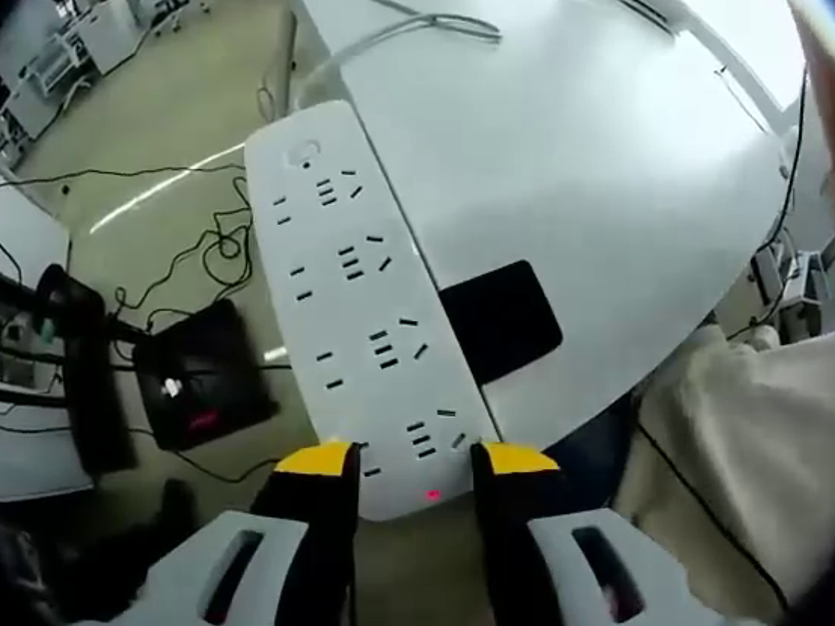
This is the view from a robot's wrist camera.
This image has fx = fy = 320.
Query: Hey, how wide's the white power strip, in centimeters? Reply in plain English.
Result: The white power strip: about 7.2 centimetres.
